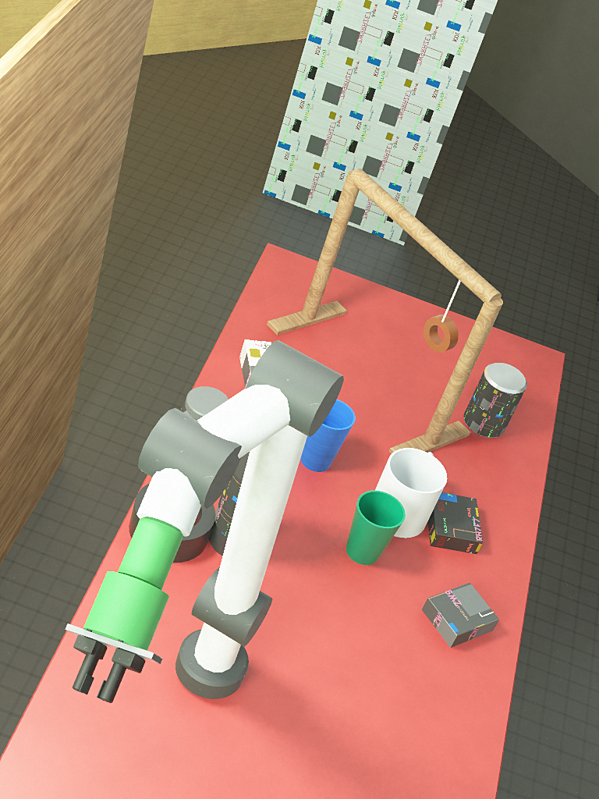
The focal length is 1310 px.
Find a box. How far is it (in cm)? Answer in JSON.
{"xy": [455, 523], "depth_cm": 197.6}
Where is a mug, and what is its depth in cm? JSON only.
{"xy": [417, 477], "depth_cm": 200.0}
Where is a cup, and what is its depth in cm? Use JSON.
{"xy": [328, 438], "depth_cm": 196.4}
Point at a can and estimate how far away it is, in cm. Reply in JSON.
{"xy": [494, 399], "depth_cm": 213.2}
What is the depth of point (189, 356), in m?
3.325
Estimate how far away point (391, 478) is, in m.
1.914
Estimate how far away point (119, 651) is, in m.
1.180
